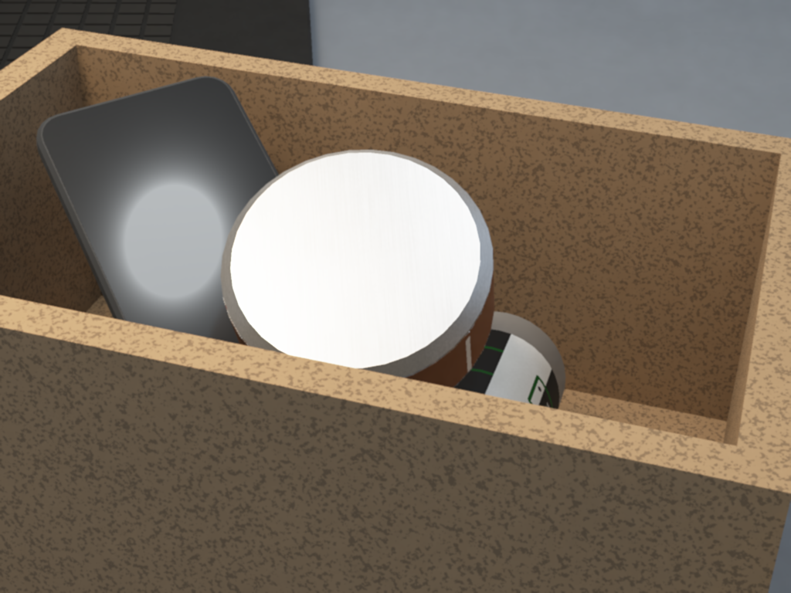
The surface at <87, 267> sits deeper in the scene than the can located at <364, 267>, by 16.5 cm.
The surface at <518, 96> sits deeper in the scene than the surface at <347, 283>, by 38.9 cm.
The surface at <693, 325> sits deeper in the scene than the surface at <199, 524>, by 13.5 cm.
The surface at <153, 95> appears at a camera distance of 48.9 cm.
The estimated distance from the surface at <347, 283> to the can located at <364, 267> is 0.7 cm.
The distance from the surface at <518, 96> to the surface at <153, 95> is 35.6 cm.
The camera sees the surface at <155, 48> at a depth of 53.7 cm.
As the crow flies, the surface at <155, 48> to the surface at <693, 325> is 23.5 cm.
